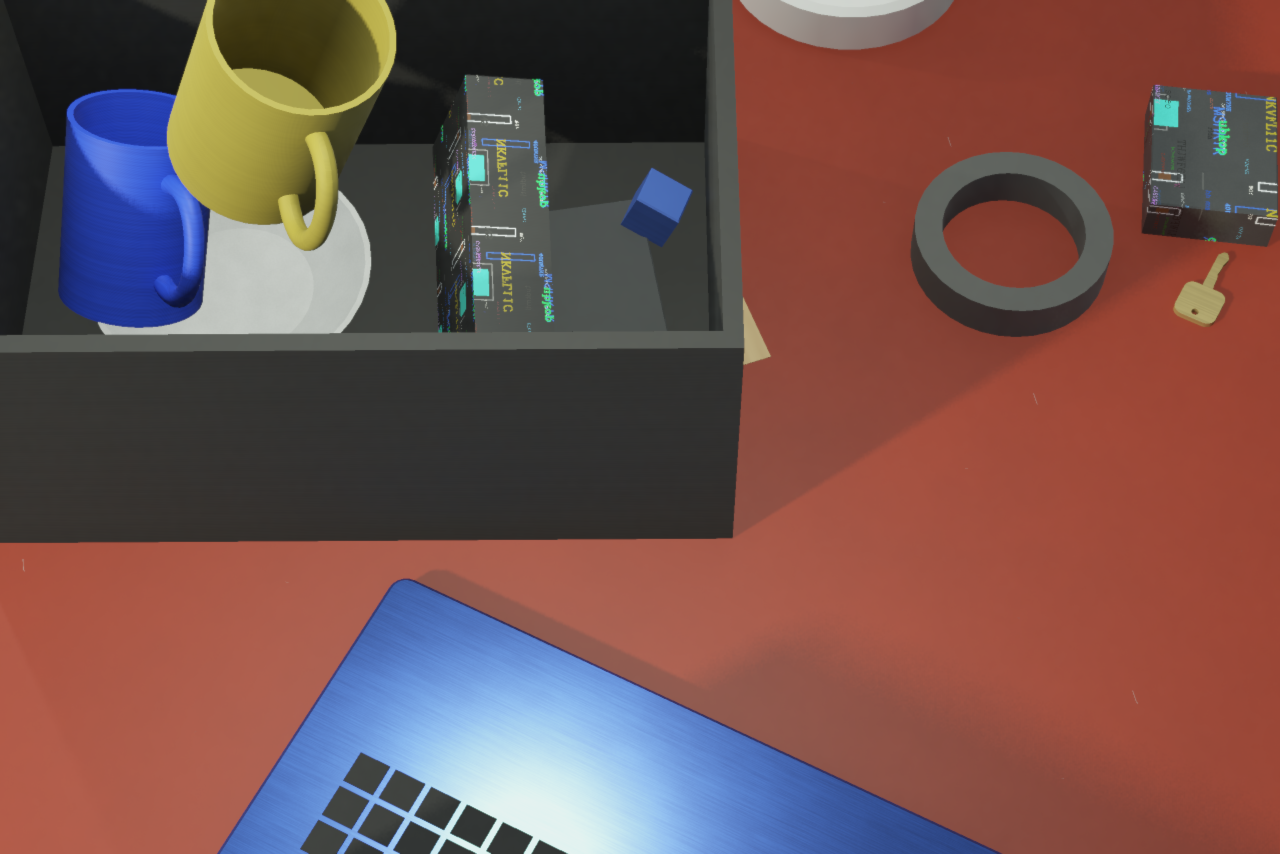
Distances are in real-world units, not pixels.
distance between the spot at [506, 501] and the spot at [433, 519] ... 0.04 m
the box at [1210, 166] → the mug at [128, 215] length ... 0.57 m
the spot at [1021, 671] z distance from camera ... 1.14 m
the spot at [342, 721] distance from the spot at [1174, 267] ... 0.51 m
